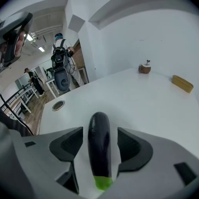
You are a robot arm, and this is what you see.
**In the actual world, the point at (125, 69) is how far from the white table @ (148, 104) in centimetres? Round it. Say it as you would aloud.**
sixty-six centimetres

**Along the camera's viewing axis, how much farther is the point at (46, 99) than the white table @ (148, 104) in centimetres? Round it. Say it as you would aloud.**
two hundred nine centimetres

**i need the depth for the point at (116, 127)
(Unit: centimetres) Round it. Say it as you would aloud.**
fourteen centimetres

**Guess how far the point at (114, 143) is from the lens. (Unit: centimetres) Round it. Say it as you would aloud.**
twelve centimetres

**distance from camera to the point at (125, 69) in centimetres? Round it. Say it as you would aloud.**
sixty-seven centimetres

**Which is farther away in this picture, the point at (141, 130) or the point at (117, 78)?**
the point at (117, 78)

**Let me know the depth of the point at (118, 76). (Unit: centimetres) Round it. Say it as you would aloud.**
forty centimetres

